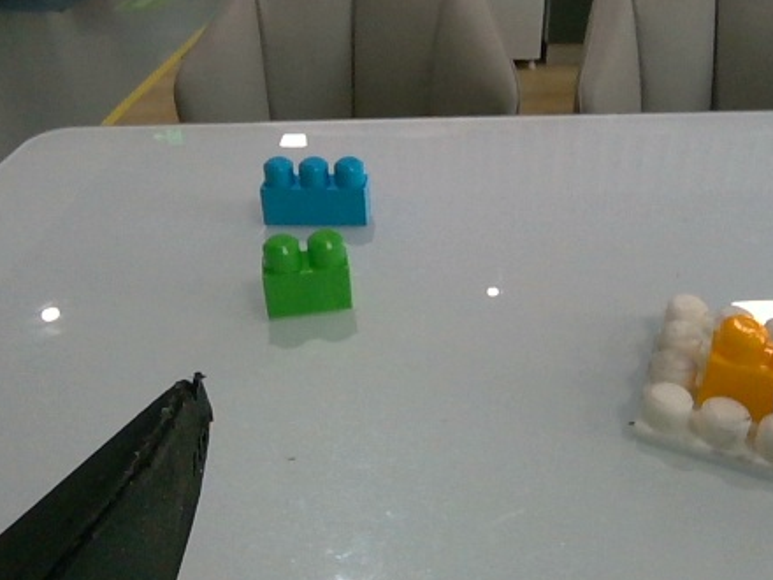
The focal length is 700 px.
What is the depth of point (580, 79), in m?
0.970
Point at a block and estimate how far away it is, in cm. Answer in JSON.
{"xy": [308, 197], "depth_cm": 63.1}
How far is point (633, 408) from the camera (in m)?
0.444
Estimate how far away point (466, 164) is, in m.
0.765
